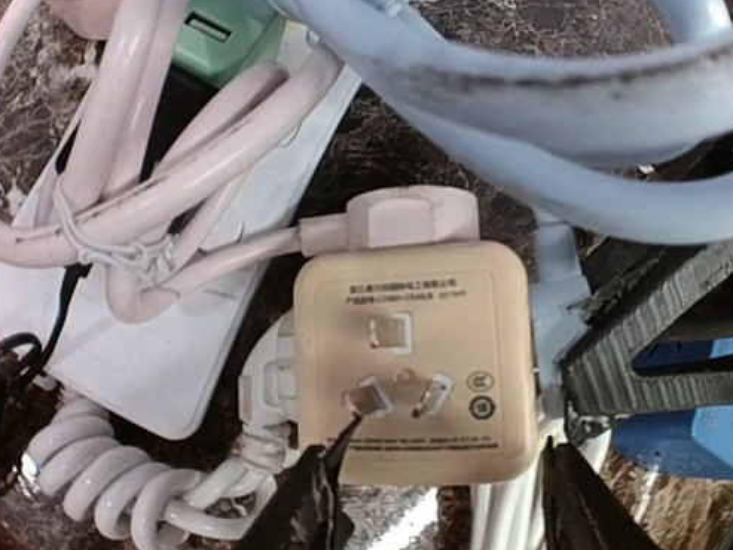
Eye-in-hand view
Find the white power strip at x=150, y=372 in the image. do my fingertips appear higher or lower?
lower
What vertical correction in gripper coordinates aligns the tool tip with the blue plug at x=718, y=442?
down by 0.057 metres
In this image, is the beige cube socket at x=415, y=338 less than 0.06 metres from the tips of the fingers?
yes
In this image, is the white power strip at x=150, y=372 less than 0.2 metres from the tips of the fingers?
yes
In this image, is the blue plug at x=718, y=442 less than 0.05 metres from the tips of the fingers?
no
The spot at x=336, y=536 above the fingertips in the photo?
no
